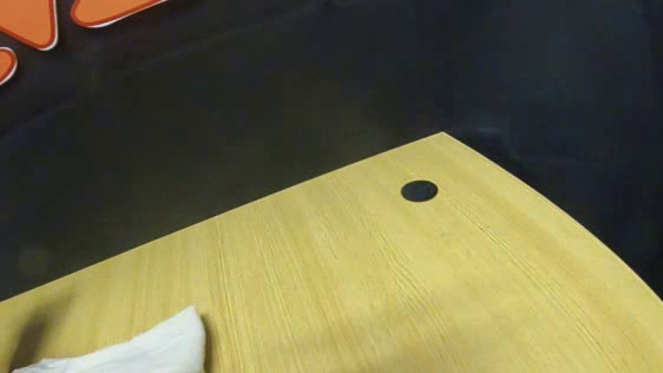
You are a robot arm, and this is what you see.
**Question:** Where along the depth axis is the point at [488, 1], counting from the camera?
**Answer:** 55 cm

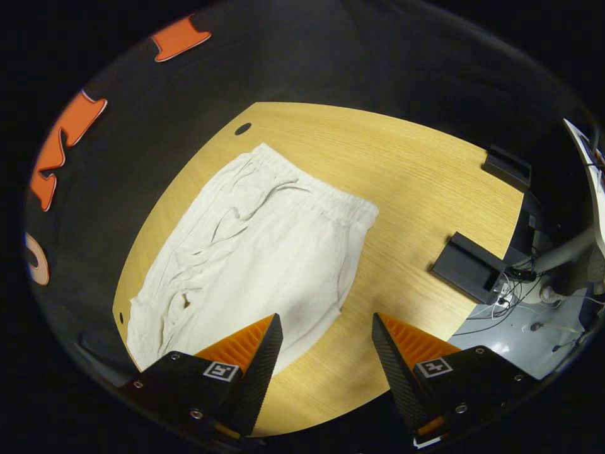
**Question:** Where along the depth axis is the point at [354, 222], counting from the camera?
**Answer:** 21 cm

